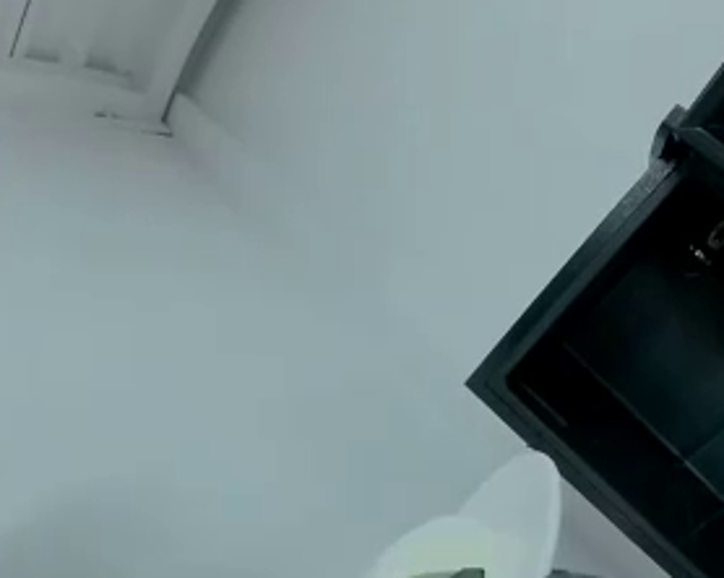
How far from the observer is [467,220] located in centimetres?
98.8

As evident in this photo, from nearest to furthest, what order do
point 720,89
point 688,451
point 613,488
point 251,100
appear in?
point 720,89, point 613,488, point 688,451, point 251,100

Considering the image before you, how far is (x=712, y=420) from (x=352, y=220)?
3.426ft

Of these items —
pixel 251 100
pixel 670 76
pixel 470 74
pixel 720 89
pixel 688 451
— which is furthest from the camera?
pixel 251 100

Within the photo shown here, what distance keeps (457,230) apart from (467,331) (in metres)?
0.260

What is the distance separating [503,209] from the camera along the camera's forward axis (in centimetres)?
92.9

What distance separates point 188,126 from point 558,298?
1.850 meters

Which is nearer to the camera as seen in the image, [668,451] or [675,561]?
[675,561]

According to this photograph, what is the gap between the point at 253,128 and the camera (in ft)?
4.948

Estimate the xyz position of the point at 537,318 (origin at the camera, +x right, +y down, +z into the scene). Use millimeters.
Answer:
(188, 28, 404)

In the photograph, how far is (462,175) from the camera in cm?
99.8

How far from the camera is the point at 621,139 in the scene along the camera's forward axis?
757 mm

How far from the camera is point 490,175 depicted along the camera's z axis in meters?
0.951

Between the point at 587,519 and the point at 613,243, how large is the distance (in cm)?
74.2

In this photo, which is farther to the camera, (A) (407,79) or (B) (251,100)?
(B) (251,100)

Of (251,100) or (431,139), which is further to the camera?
(251,100)

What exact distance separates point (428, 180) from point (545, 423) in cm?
79.6

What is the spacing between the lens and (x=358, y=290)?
3.929ft

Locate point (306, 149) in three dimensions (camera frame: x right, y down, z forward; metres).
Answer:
(-0.187, -0.438, 1.332)

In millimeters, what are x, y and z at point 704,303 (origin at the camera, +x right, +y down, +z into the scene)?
(546, -7, 490)

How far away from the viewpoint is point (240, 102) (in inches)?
61.70

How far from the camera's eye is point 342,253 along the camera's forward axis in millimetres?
1231

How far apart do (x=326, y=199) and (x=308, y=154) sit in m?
0.173
